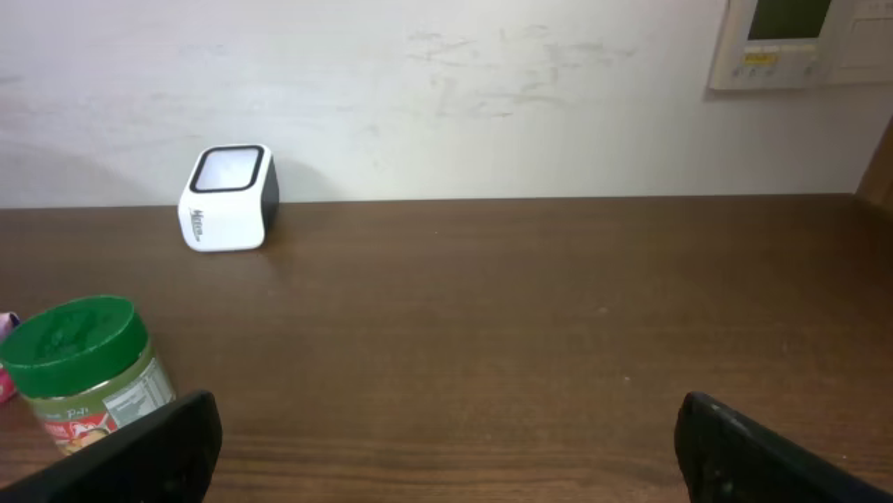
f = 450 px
Q1. how far ahead along the gripper direction is the jar @ column 78, row 358
Roughly is fine.
A1. 12 centimeters.

Q2. I need to line up with the jar @ column 78, row 358. How far sideways? Roughly is fine.
A2. Left: 20 centimeters.

